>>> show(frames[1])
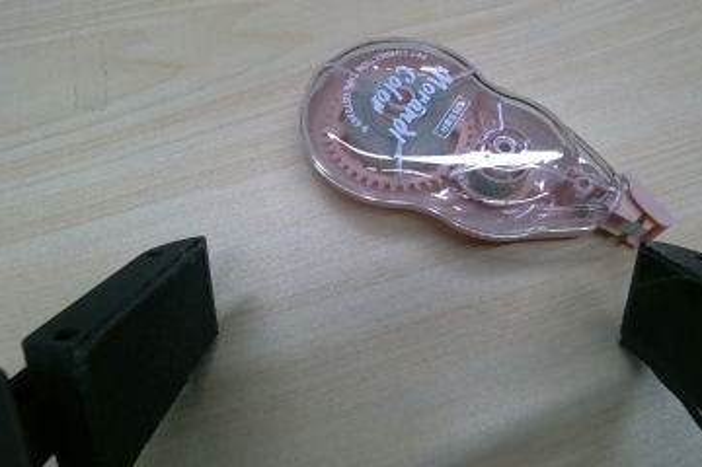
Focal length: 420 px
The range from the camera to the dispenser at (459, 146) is 10.4 centimetres.
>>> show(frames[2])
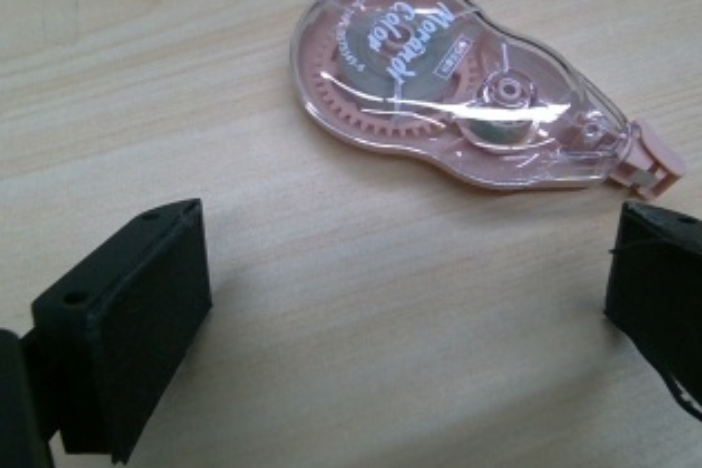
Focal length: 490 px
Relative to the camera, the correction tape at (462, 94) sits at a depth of 11.2 centimetres.
